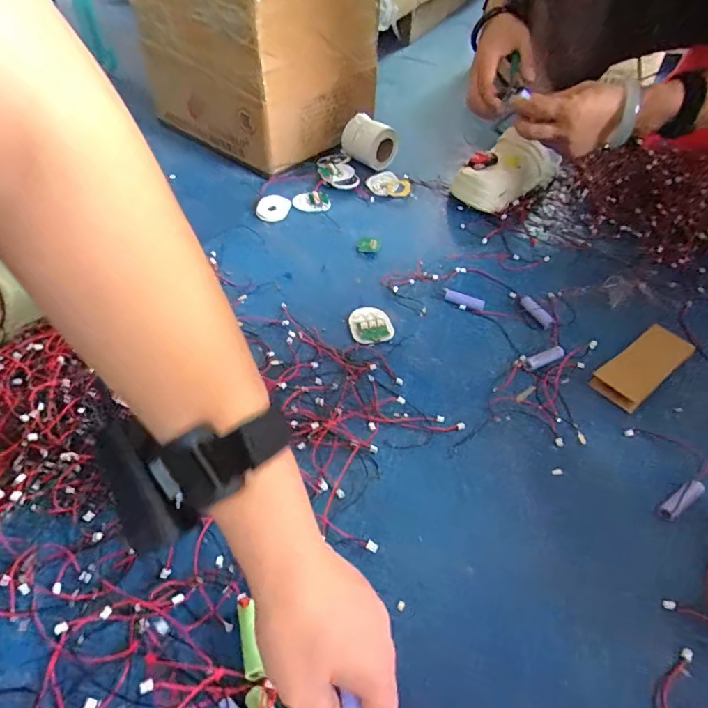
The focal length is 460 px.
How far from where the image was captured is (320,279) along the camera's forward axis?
0.636 metres

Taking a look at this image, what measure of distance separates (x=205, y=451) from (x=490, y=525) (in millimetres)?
300

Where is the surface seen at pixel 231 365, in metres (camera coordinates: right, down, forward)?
(-0.058, 0.005, 0.218)

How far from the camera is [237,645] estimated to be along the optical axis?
337 millimetres

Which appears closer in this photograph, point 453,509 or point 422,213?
point 453,509

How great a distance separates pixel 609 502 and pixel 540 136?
41.6cm

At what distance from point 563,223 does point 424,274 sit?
0.859 feet

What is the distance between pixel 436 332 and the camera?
1.829 ft

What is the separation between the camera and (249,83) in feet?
2.246

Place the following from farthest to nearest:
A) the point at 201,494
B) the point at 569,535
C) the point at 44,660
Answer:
1. the point at 569,535
2. the point at 44,660
3. the point at 201,494

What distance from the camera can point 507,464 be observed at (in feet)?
1.458

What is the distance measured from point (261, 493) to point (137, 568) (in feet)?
0.751

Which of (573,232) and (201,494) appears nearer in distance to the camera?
(201,494)

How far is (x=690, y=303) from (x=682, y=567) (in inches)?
14.11

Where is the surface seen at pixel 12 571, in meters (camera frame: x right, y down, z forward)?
(-0.267, 0.170, 0.361)

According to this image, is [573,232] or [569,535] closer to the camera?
[569,535]

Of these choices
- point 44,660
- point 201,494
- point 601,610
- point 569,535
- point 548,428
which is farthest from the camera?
point 548,428

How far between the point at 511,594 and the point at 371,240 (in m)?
0.467

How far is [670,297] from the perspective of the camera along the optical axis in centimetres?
59.6

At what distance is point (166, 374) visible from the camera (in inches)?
8.11

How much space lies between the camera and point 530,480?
435mm

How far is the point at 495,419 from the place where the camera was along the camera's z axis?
1.553ft

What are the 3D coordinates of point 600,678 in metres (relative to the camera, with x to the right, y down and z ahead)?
(0.177, 0.232, 0.331)
